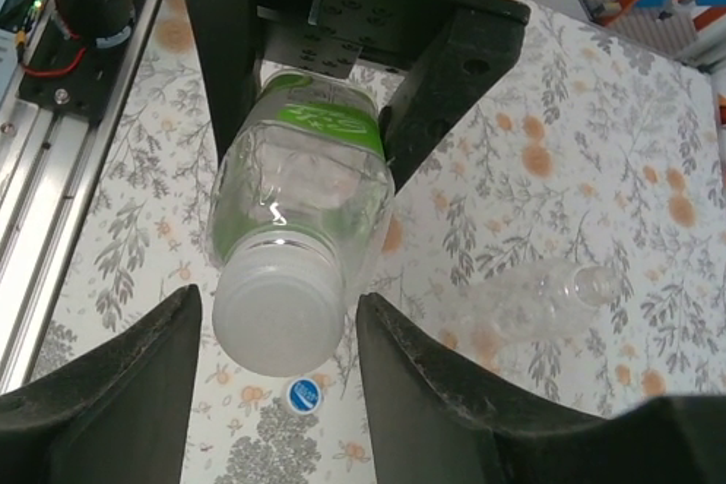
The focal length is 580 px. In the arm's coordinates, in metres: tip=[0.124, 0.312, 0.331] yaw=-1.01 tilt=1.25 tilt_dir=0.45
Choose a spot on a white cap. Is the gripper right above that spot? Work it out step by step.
White cap: pixel (278, 312)
Going straight down, the gripper lands at: (276, 304)
Gap right in the image ≈ -0.003 m
Gap up in the image ≈ -0.005 m
Image right, in the arm's axes = (cos(yaw), sin(yaw)) = (cos(-1.01), sin(-1.01)) = (0.532, -0.847)
Image up, in the arm's axes = (-sin(yaw), cos(yaw)) = (0.847, 0.532)
Move = gap right × image right + gap up × image up = -0.003 × (0.532, -0.847) + (-0.005) × (0.847, 0.532) = (-0.006, 0.000) m
Target = tip + move = (0.124, 0.312) + (-0.006, 0.000) = (0.118, 0.312) m
Distance to move = √((-0.006)² + 0.000²) = 0.006 m
Lined up (within 0.02 m)? 0.006 < 0.02, so yes
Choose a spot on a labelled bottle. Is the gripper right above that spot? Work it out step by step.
Labelled bottle: pixel (304, 184)
Going straight down, the gripper lands at: (276, 304)
Gap right in the image ≈ 0.010 m
Gap up in the image ≈ 0.039 m
Image right, in the arm's axes = (cos(yaw), sin(yaw)) = (cos(-1.01), sin(-1.01)) = (0.532, -0.847)
Image up, in the arm's axes = (-sin(yaw), cos(yaw)) = (0.847, 0.532)
Move = gap right × image right + gap up × image up = 0.010 × (0.532, -0.847) + 0.039 × (0.847, 0.532) = (0.038, 0.012) m
Target = tip + move = (0.124, 0.312) + (0.038, 0.012) = (0.162, 0.324) m
Distance to move = √(0.038² + 0.012²) = 0.040 m
Lined up (within 0.02 m)? 0.040 ≥ 0.02, so no
